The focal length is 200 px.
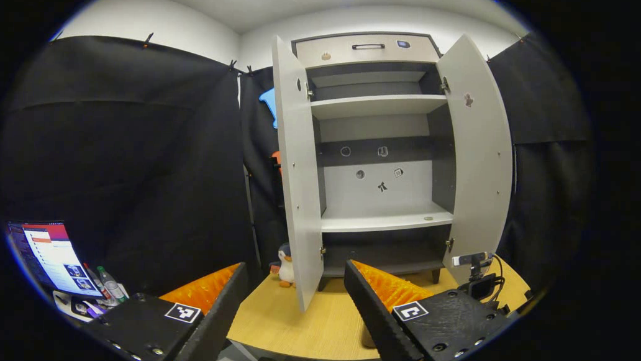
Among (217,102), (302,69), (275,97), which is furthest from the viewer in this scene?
(217,102)

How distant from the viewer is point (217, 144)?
1012mm

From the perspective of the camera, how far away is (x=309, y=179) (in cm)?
54.3

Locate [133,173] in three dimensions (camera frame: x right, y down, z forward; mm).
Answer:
(-825, -33, 592)

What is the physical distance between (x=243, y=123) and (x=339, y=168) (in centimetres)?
74.0

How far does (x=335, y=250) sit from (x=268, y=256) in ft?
2.28

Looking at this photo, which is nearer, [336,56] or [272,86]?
[336,56]

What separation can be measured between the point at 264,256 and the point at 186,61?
1.55m

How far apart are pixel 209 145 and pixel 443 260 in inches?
50.59

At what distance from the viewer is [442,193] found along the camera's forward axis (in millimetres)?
712

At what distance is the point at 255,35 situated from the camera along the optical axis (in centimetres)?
145.7

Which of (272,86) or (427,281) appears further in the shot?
(272,86)

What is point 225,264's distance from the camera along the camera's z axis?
3.259ft

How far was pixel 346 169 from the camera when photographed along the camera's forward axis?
88.5 centimetres

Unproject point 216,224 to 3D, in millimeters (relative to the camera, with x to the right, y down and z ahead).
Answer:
(-582, 288, 987)

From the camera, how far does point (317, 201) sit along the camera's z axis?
0.62 m

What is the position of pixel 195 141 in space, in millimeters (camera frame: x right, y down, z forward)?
(-663, -240, 890)

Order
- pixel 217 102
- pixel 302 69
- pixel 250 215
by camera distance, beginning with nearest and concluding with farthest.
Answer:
pixel 302 69 < pixel 217 102 < pixel 250 215

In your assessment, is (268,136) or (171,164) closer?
(171,164)

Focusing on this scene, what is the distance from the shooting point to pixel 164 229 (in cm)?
71.5

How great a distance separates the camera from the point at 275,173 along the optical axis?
121.0 cm

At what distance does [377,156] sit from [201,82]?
107.3cm

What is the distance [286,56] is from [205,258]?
3.703 feet
